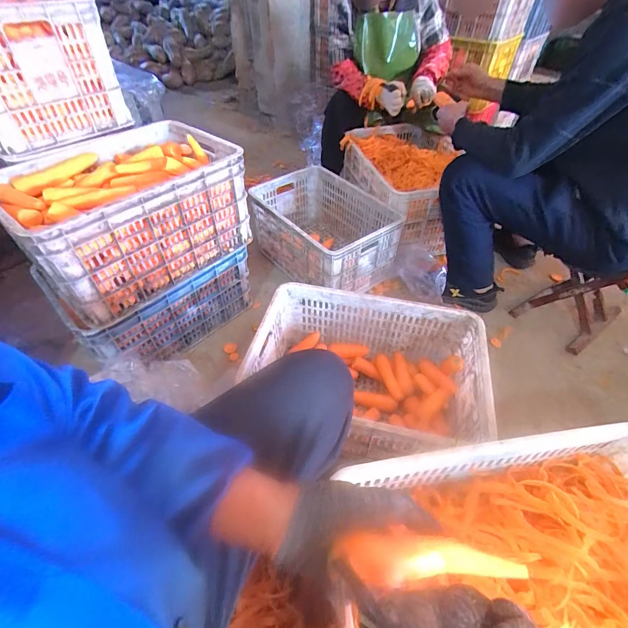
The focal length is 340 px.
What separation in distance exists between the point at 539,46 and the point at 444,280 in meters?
1.827

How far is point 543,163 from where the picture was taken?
2.681 feet

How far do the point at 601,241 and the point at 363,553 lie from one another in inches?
37.24

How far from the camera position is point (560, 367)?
1.121 meters

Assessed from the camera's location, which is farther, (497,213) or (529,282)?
(529,282)

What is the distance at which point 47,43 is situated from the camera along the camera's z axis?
0.817m

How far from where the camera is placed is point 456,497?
645mm

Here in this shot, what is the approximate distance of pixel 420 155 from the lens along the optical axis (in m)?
1.484

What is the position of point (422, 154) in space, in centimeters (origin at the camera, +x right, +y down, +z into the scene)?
(48.5, -70.9, 149.4)

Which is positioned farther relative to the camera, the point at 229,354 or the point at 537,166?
the point at 229,354

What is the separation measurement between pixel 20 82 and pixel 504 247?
159.9 centimetres

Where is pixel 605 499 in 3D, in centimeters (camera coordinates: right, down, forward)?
(53.2, 33.9, 61.2)

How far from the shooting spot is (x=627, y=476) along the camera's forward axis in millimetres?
652

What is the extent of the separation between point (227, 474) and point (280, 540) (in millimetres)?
75

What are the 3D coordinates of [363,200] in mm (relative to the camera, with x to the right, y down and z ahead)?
(194, -447, 1316)

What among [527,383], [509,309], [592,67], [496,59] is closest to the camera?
[592,67]

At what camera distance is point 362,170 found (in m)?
1.462

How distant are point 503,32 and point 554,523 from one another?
2040 mm

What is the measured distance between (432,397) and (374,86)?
4.036ft

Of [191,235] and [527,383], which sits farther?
[527,383]

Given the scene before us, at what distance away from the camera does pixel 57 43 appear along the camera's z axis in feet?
2.715

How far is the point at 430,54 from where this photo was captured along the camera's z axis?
140.8cm

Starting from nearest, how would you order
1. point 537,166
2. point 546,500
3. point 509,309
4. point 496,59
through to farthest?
point 546,500
point 537,166
point 509,309
point 496,59
